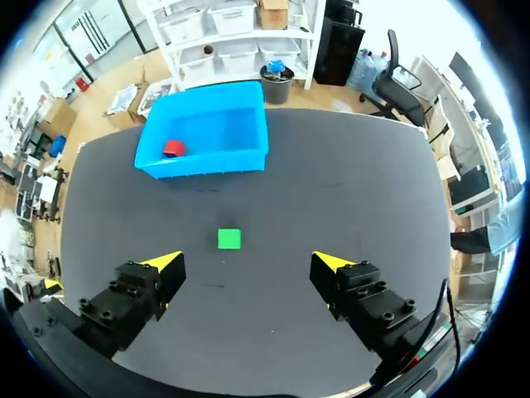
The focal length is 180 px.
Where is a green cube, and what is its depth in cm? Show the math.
Position in the image: (228, 239)
Edges: (217, 239), (241, 239)
Span in the image = 241 − 217 = 24 px
Real span ≈ 3.5 cm
Depth = focal length × real span / span in the image = 180 × 3.5 / 24 = 26.2 cm
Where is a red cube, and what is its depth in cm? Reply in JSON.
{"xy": [173, 148], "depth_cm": 29.3}
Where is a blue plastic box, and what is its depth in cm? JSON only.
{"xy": [207, 163], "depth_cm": 26.5}
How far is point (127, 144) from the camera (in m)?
0.349
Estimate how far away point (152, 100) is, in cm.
118.9
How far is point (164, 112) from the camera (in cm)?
32.1
